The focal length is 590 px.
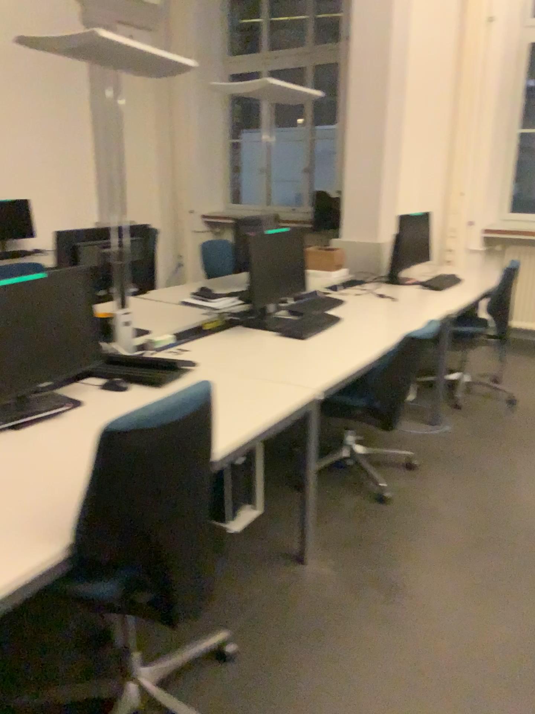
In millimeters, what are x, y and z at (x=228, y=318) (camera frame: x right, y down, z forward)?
(-200, -165, 3113)

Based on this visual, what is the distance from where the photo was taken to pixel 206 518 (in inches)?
94.8

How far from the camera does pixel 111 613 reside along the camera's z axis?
152 centimetres

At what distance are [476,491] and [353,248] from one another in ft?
7.83

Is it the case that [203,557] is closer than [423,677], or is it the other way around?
[423,677]

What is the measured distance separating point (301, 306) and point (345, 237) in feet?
5.38

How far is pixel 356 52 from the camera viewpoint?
14.8ft

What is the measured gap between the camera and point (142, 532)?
134 cm

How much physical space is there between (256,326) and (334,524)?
1.02 m

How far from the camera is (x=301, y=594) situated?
2.16 metres

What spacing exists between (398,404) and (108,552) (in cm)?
264

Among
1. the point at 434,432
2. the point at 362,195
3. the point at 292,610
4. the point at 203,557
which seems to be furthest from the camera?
the point at 362,195

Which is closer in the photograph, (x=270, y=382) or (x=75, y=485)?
(x=75, y=485)

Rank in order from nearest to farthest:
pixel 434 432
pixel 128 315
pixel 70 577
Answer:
pixel 70 577 → pixel 128 315 → pixel 434 432

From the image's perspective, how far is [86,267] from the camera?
90.7 inches

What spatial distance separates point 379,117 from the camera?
453cm

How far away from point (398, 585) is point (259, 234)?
5.88 feet

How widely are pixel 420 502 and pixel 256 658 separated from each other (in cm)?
120

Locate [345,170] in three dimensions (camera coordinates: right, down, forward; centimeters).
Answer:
(63, -142, 468)

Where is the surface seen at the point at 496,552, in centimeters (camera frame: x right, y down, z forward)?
(94, 83, 239)

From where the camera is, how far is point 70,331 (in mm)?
2072

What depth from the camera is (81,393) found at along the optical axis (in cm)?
206

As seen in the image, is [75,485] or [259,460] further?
[259,460]
